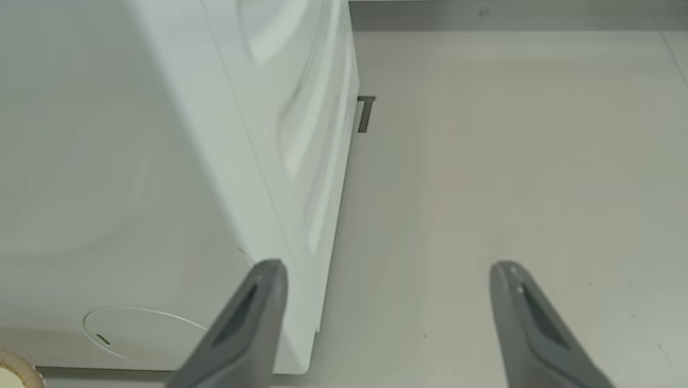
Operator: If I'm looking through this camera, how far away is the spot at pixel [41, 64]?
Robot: Roughly 21.8cm.
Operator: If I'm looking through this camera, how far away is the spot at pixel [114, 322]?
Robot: Roughly 37.9cm.
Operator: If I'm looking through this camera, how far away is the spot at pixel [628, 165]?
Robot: Roughly 58.4cm.
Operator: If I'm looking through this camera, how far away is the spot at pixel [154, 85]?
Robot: Roughly 22.1cm.
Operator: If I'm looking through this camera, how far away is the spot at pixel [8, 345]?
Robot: Roughly 42.7cm.
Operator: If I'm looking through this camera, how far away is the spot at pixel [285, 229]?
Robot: Roughly 37.0cm.
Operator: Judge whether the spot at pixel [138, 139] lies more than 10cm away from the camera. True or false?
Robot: true
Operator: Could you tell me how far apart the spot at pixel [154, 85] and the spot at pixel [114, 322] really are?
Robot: Roughly 22.8cm in a straight line.
